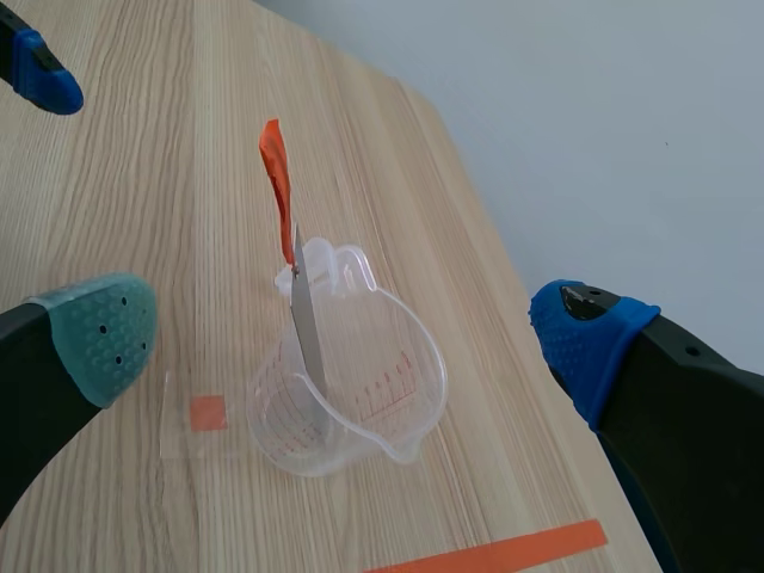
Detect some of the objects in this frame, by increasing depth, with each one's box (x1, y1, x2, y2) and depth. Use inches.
- orange square sticker: [190, 395, 227, 432], 10.3 in
- clear plastic measuring cup: [246, 238, 446, 476], 11.0 in

